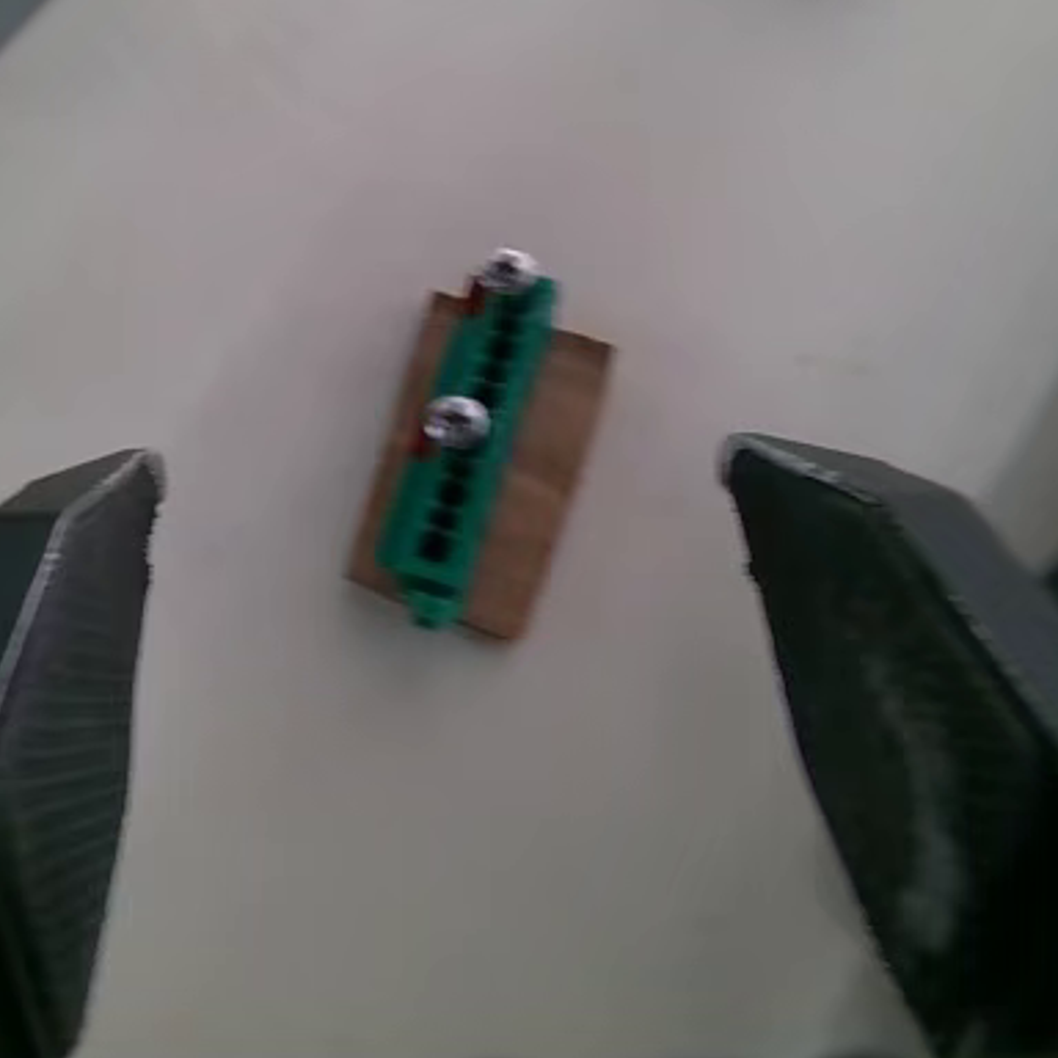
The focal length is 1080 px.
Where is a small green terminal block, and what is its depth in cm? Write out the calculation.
Pixel: (433, 535)
Endpoints: (410, 608), (524, 254)
Span in the image = sqrt((524 - 410)**2 + (608 - 254)**2) = 372 px
Real span ~ 5.2 cm
Depth = focal length * real span / span in the image = 1080 * 5.2 / 372 = 15.1 cm
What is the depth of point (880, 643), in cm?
7.3
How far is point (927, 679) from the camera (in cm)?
6.8
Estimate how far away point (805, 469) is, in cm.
8.7
